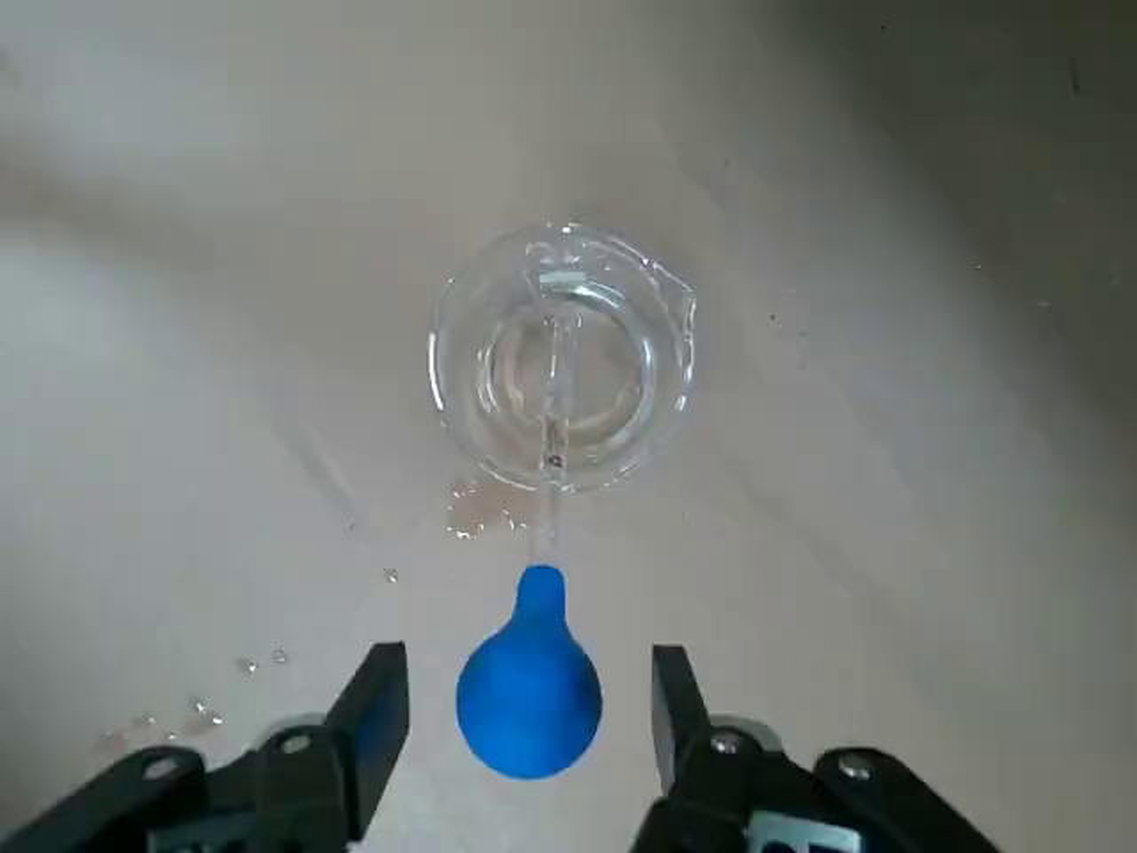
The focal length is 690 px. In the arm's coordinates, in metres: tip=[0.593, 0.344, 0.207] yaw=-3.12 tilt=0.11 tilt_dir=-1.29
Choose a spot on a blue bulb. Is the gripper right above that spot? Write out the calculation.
Blue bulb: pixel (530, 702)
Spot straight below the gripper: (533, 670)
Offset right in the image: about 0.000 m
Offset up in the image: about -0.004 m
Image right, in the arm's axes = (cos(yaw), sin(yaw)) = (cos(-3.12), sin(-3.12)) = (-1.000, -0.022)
Image up, in the arm's axes = (-sin(yaw), cos(yaw)) = (0.022, -1.000)
Move = offset right * image right + offset up * image up = 0.000 * (-1.000, -0.022) + (-0.004) * (0.022, -1.000) = (0.000, 0.004) m
New position = tip + move = (0.593, 0.344) + (0.000, 0.004) = (0.593, 0.348) m
Length of the move = sqrt(0.000^2 + 0.004^2) = 0.004 m
Lined up (within 0.02 m)? 0.004 < 0.02, so yes
